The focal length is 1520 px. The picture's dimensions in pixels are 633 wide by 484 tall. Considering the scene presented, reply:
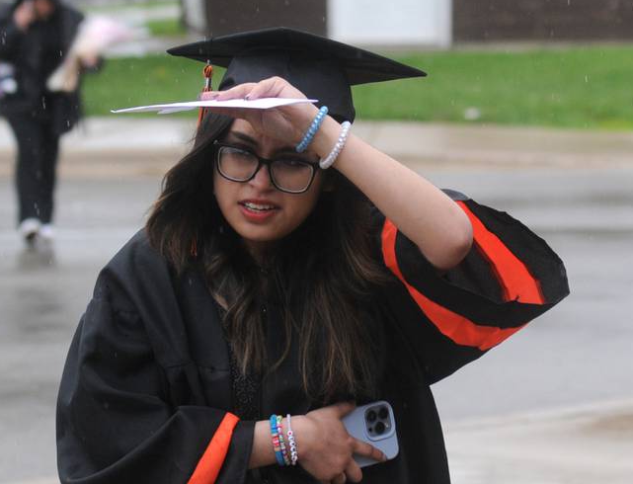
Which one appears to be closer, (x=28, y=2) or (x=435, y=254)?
(x=435, y=254)

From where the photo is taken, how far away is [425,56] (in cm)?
1998

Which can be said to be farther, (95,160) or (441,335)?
(95,160)

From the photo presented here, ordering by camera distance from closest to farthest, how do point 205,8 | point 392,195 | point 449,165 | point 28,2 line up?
point 392,195 → point 28,2 → point 449,165 → point 205,8

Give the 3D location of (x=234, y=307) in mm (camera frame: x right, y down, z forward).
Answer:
(-144, 115, 2665)

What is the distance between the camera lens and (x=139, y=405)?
102 inches

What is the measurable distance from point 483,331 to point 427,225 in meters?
0.25

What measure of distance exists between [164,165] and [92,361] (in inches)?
437

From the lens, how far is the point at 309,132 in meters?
2.56

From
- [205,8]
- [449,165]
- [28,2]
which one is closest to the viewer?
[28,2]

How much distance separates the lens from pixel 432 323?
271 cm

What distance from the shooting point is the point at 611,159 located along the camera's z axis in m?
13.6

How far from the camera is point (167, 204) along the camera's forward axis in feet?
9.13

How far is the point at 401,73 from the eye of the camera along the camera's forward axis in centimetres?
277

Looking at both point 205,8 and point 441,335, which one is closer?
point 441,335

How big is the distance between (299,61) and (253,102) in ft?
1.06

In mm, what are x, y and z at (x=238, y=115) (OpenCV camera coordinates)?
(-131, -213, 2544)

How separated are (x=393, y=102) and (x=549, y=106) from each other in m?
1.70

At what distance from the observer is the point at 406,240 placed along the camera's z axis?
268cm

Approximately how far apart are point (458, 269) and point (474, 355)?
191 millimetres

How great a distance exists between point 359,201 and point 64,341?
4.90 m

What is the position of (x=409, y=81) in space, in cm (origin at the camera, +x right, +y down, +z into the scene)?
(111, -192, 1816)

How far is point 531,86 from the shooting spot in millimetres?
17590
